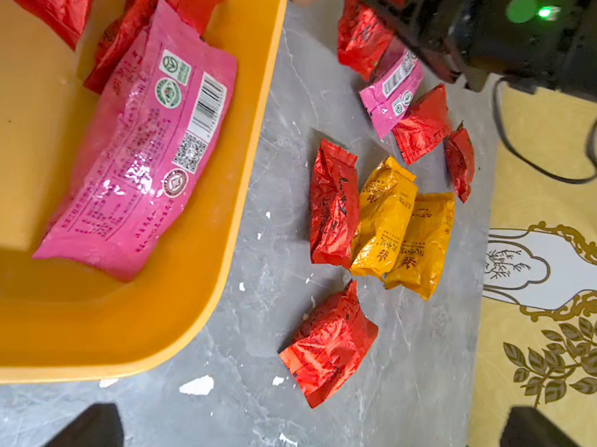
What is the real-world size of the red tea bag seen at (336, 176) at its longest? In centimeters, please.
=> 10.0
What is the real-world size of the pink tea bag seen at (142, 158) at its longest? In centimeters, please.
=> 12.9
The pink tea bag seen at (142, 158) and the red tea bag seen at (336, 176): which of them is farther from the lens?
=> red tea bag
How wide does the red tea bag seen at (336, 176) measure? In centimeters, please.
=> 4.3
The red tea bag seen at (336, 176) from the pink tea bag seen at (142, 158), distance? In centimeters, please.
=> 18.3
